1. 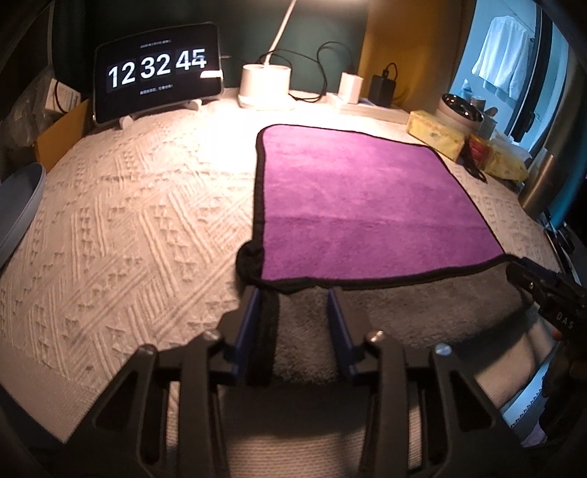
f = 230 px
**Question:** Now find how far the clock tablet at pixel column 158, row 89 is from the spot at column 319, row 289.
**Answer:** They're about 41.5 centimetres apart.

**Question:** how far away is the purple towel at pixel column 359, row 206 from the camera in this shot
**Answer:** Its depth is about 19.7 centimetres.

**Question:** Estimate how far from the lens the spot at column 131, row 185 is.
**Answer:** Looks like 18.2 centimetres.

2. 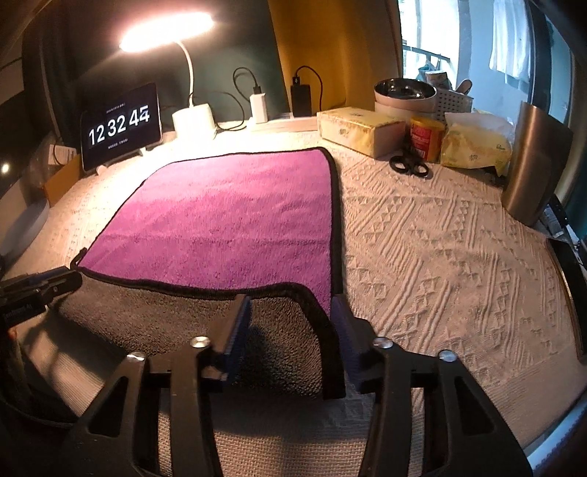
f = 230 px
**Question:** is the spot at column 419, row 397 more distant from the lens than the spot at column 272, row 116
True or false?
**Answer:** False

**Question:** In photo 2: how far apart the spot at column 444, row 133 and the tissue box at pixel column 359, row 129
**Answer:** Close to 13.8 centimetres.

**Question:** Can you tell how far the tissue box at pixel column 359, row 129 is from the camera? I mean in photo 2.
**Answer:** The tissue box at pixel column 359, row 129 sits about 28.7 centimetres away.

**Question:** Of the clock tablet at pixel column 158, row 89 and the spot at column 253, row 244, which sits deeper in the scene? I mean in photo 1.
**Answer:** My answer is the clock tablet at pixel column 158, row 89.

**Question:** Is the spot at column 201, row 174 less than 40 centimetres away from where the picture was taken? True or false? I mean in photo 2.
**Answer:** True

